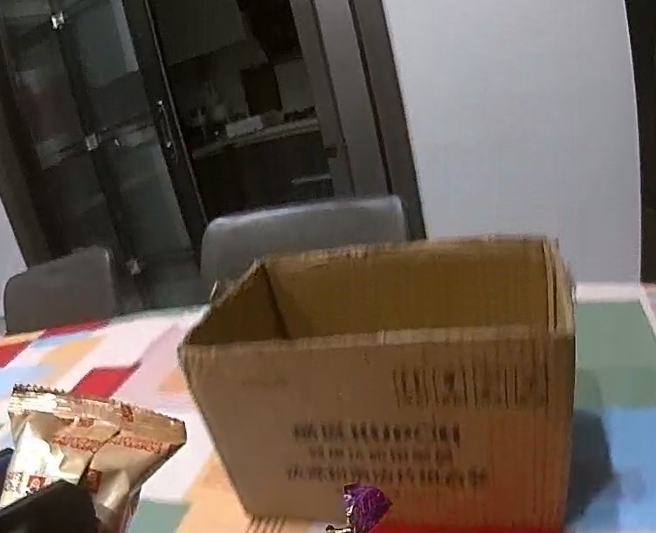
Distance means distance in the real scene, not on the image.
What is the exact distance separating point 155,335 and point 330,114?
1.126 metres

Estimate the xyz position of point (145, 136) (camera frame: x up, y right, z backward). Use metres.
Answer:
(0.472, -0.614, -1.750)

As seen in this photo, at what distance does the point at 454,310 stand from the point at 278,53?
12.361 feet

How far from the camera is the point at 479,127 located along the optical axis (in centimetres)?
132.8

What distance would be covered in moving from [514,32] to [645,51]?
266.3 cm

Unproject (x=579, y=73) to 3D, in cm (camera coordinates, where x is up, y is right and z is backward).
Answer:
(51.9, 59.8, -118.9)

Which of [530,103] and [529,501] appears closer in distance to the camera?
[529,501]

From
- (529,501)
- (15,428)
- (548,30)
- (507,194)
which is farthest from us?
(507,194)

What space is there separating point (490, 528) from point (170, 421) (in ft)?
0.793

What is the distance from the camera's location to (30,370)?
0.804m

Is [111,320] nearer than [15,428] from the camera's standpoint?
No

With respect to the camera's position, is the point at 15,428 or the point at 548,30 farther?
the point at 548,30

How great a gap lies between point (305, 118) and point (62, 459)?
140.31 inches

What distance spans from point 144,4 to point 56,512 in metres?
1.770

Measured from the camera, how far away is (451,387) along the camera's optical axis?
0.887 feet

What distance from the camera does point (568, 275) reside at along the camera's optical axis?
0.993 feet

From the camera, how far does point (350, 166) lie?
5.677 ft

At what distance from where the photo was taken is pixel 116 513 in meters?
0.136

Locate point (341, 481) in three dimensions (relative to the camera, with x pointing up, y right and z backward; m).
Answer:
(-0.137, 0.008, -0.324)

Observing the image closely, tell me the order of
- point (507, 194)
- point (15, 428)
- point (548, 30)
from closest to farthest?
1. point (15, 428)
2. point (548, 30)
3. point (507, 194)

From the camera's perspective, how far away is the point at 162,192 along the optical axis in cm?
182.3

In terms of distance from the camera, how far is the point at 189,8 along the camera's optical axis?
3523 millimetres

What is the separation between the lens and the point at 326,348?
0.283 m
